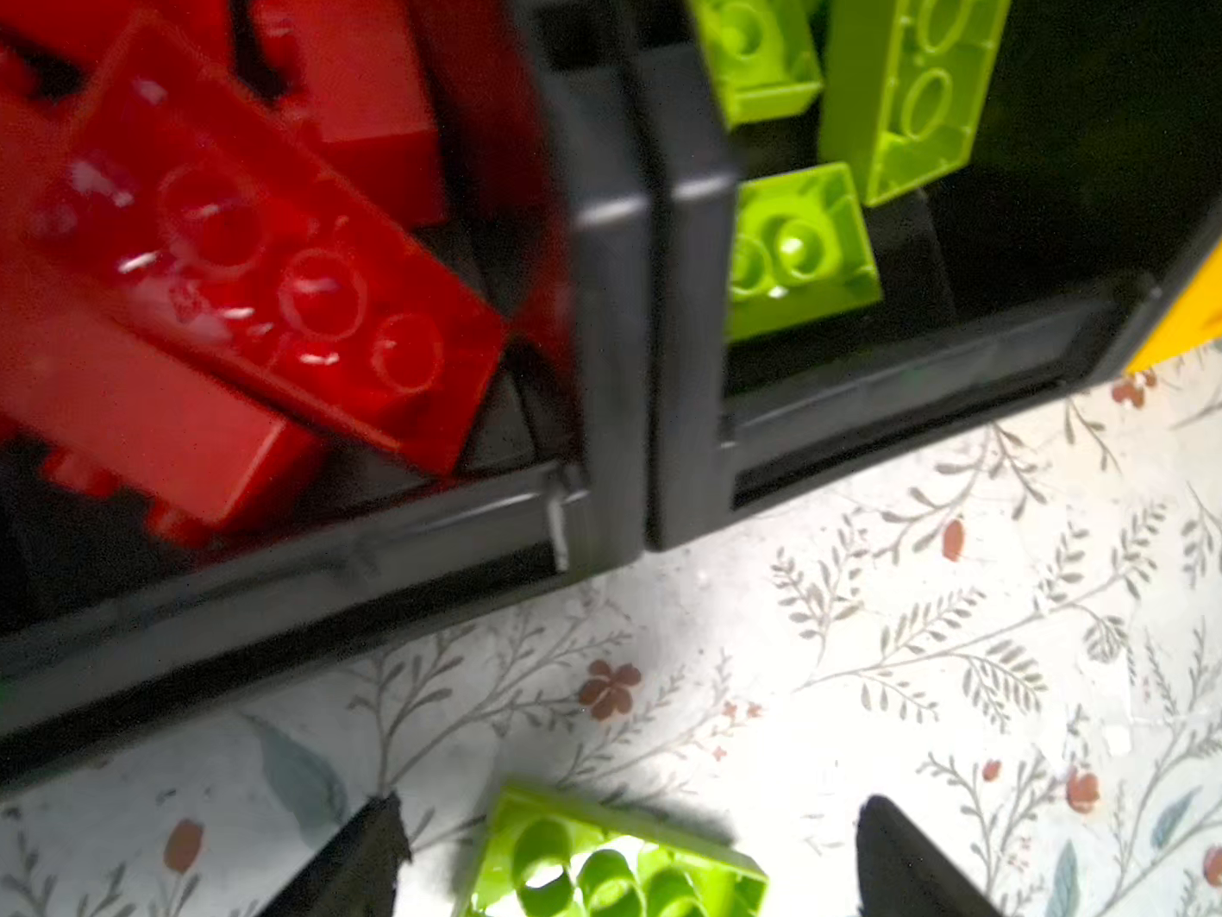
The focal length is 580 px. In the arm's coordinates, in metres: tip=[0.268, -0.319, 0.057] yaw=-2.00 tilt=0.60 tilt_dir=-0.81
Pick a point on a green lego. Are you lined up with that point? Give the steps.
Green lego: at (610, 905)
Going straight down, the gripper lands at: (580, 747)
Error right in the picture: about 0.005 m
Error up in the picture: about -0.030 m
Picture right, in the arm's axes = (cos(yaw), sin(yaw)) = (cos(-2.00), sin(-2.00)) = (-0.416, -0.909)
Picture up, in the arm's axes = (-sin(yaw), cos(yaw)) = (0.909, -0.416)
Move = error right * picture right + error up * picture up = 0.005 * (-0.416, -0.909) + (-0.030) * (0.909, -0.416) = (-0.029, 0.008) m
New position = tip + move = (0.268, -0.319) + (-0.029, 0.008) = (0.239, -0.311) m
Distance to move = sqrt((-0.029)^2 + 0.008^2) = 0.030 m
Lined up (within 0.02 m)? 0.030 >= 0.02, so no
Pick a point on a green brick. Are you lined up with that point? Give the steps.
Green brick: at (805, 269)
Going straight down, the gripper lands at: (580, 747)
Error right in the picture: about 0.051 m
Error up in the picture: about 0.105 m
Picture right, in the arm's axes = (cos(yaw), sin(yaw)) = (cos(-2.00), sin(-2.00)) = (-0.416, -0.909)
Picture up, in the arm's axes = (-sin(yaw), cos(yaw)) = (0.909, -0.416)
Move = error right * picture right + error up * picture up = 0.051 * (-0.416, -0.909) + 0.105 * (0.909, -0.416) = (0.074, -0.090) m
New position = tip + move = (0.268, -0.319) + (0.074, -0.090) = (0.342, -0.409) m
Distance to move = sqrt(0.074^2 + (-0.090)^2) = 0.117 m
Lined up (within 0.02 m)? 0.117 >= 0.02, so no
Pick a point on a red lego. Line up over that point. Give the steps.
Red lego: at (236, 470)
Going straight down, the gripper lands at: (580, 747)
Error right in the picture: about -0.060 m
Error up in the picture: about 0.055 m
Picture right, in the arm's axes = (cos(yaw), sin(yaw)) = (cos(-2.00), sin(-2.00)) = (-0.416, -0.909)
Picture up, in the arm's axes = (-sin(yaw), cos(yaw)) = (0.909, -0.416)
Move = error right * picture right + error up * picture up = -0.060 * (-0.416, -0.909) + 0.055 * (0.909, -0.416) = (0.075, 0.032) m
New position = tip + move = (0.268, -0.319) + (0.075, 0.032) = (0.343, -0.287) m
Distance to move = sqrt(0.075^2 + 0.032^2) = 0.082 m
Already lined up (within 0.02 m)? 0.082 >= 0.02, so no
